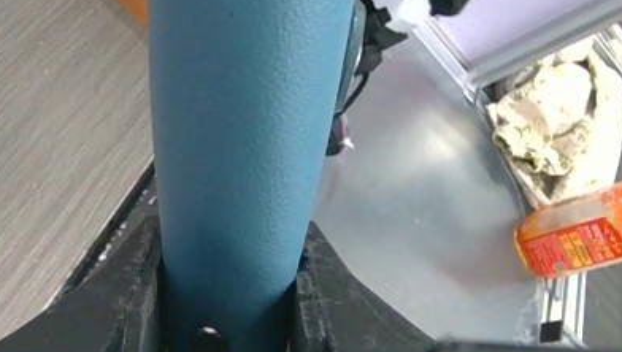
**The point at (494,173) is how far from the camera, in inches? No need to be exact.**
Approximately 36 inches.

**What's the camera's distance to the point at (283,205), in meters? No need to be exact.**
It's roughly 0.10 meters from the lens.

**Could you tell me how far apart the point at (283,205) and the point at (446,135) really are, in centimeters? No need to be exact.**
Around 79 centimeters, point to point.

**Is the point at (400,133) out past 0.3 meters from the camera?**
yes

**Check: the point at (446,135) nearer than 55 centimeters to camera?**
no

